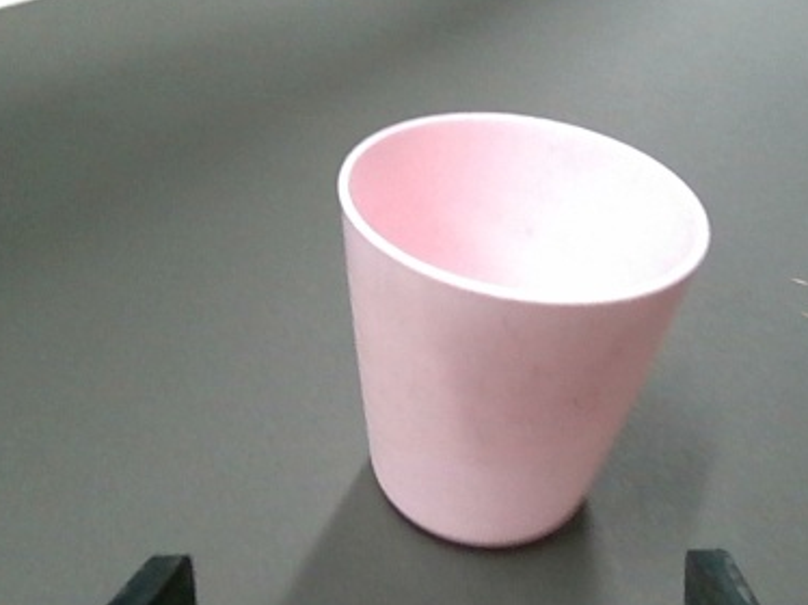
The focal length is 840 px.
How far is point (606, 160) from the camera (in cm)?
19.6
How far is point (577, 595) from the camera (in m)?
0.190
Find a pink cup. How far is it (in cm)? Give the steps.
Location: (526, 251)
Edges: (514, 115), (555, 527)
Apparent size = √((555 - 514)² + (527 - 115)²) = 414 px
Actual size ≈ 9.7 cm
Distance from the camera = focal length × actual size / apparent size = 840 × 9.7 / 414 = 19.7 cm
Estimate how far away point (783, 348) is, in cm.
27.6
